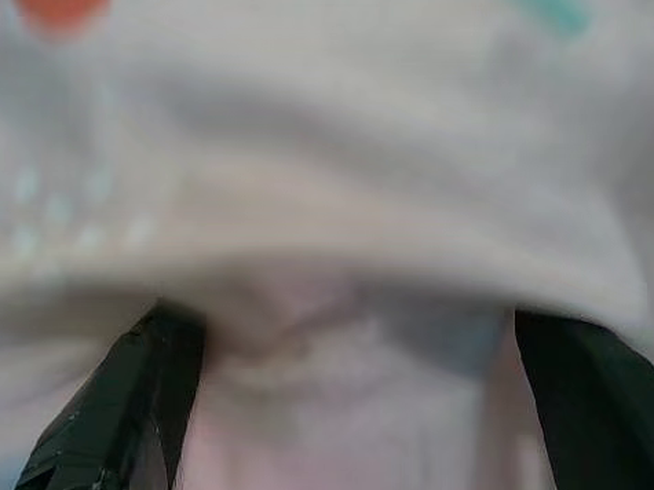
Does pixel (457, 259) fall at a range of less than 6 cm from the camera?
No.

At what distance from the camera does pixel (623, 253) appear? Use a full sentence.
Relative to the camera, pixel (623, 253) sits at a depth of 9.8 cm.

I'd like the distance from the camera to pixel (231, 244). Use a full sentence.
From where the picture was taken, pixel (231, 244) is about 8.9 cm away.

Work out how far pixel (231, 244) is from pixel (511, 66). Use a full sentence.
Measured in 3D, the distance from pixel (231, 244) to pixel (511, 66) is 5.6 cm.

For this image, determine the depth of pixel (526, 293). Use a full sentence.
From the viewpoint of this photo, pixel (526, 293) is 9.2 cm away.

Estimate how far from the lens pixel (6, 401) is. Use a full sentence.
The z-distance from the camera to pixel (6, 401) is 9.6 cm.

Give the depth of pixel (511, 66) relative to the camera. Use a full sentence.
Pixel (511, 66) is at a depth of 9.7 cm.

